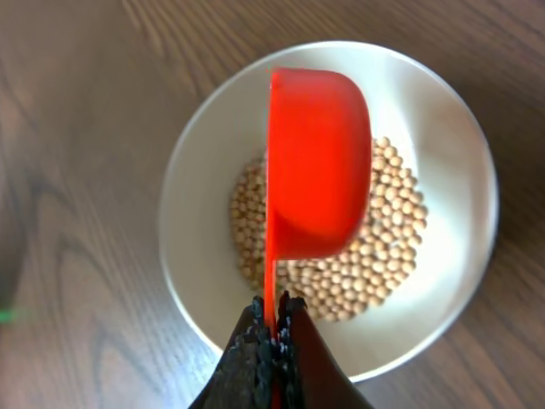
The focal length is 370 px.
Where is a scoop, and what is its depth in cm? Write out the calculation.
Position in the image: (319, 132)
Edges: (266, 201), (365, 206)
Span in pixels = sqrt((365 - 266)**2 + (206 - 201)**2) = 99 px
True span ~ 2.8 cm
Depth = focal length * true span / span in pixels = 370 * 2.8 / 99 = 10.5 cm
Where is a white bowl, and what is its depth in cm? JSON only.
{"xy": [420, 114], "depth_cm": 21.0}
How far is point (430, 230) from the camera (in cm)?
20.6
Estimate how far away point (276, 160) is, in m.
0.098
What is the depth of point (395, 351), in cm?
15.7
